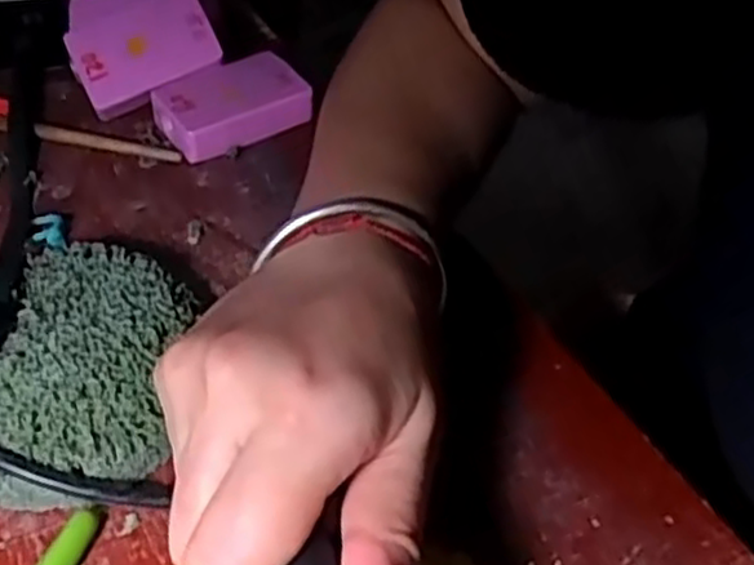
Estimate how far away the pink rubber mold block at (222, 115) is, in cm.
43.0
